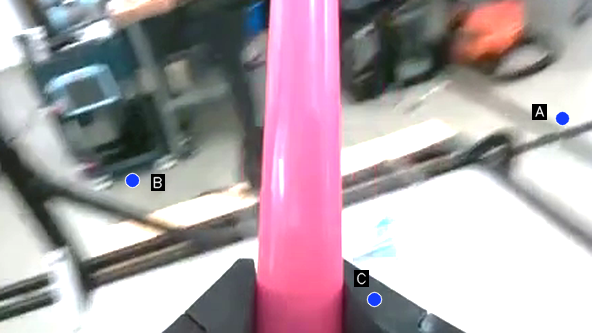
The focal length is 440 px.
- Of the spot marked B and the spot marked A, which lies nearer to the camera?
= spot marked A
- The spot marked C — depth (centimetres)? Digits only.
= 8.0
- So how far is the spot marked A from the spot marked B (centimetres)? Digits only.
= 254.0
